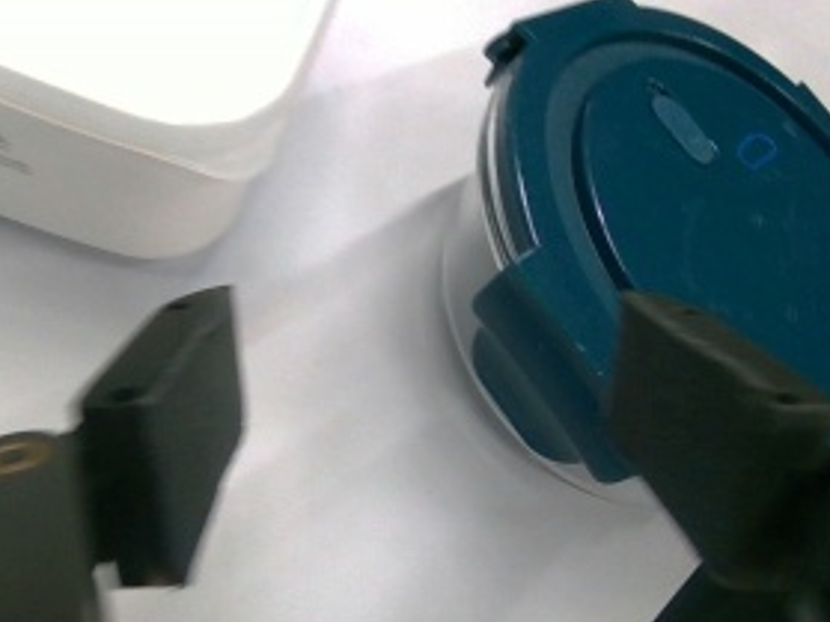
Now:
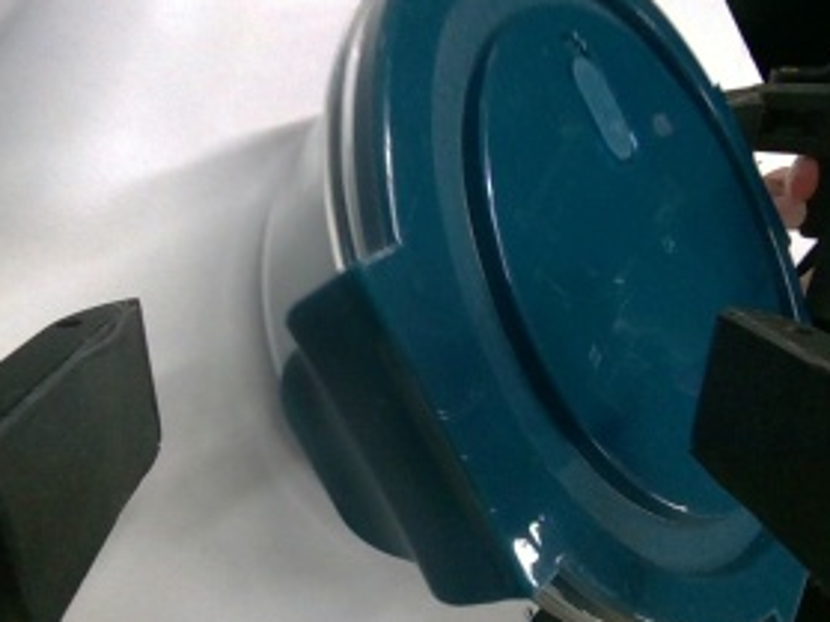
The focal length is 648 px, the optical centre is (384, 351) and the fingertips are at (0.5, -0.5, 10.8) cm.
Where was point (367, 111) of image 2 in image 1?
[505, 167]
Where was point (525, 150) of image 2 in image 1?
[621, 173]
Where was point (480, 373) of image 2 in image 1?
[605, 321]
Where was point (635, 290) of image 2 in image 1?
[729, 260]
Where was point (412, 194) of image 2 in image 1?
[542, 216]
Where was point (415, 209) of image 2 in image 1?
[545, 224]
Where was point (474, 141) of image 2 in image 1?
[581, 174]
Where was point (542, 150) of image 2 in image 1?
[635, 170]
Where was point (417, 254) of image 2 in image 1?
[551, 252]
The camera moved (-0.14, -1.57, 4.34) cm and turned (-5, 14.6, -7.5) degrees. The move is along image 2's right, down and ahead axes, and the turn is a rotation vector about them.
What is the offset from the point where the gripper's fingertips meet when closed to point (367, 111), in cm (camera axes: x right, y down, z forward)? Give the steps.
Same point in image 1: (505, 167)
Lens distortion: small
With the camera's turn undone = (505, 167) rotated by (5, -14.6, 7.5) degrees = (367, 115)
Shift in y = 115 - 111 = 4 px, too small to triangulate
Depth by eye: about 8.4 cm
Right of the camera = (x - centre x) * depth / focal length = (367 - 384) * 8.4 / 648 = -0.2 cm
Down from the camera = (y - centre y) * depth / focal length = (111 - 351) * 8.4 / 648 = -3.1 cm
From the fingertips = (right, down, depth) - fingertips = (-0.2, -3.1, 8.4) - (0.5, -0.5, 10.8) = (-0.7, -2.6, -2.4) cm
Between the fingers? no
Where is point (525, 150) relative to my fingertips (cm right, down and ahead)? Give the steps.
Same point in image 1: (621, 173)
Lens distortion: small
With the camera's turn undone = (621, 173) rotated by (5, -14.6, 7.5) degrees = (474, 145)
Shift in x = 474 - 525 = -51 px
Pixels from centre = 474 - 384 = 90 px
Depth = (focal length * move right - pixels from centre * move ahead) / shift = (648 * (-0.14) - 90 * 4.34) / (-51) = (-90.72 - 390.6) / (-51) = -481.32 / (-51) = 9.4 cm
Right of the camera = (x - centre x) * depth / focal length = (525 - 384) * 9.4 / 648 = 2.0 cm
Down from the camera = (y - centre y) * depth / focal length = (150 - 351) * 9.4 / 648 = -2.9 cm
From the fingertips = (right, down, depth) - fingertips = (2.0, -2.9, 9.4) - (0.5, -0.5, 10.8) = (1.5, -2.4, -1.4) cm
Between the fingers? no
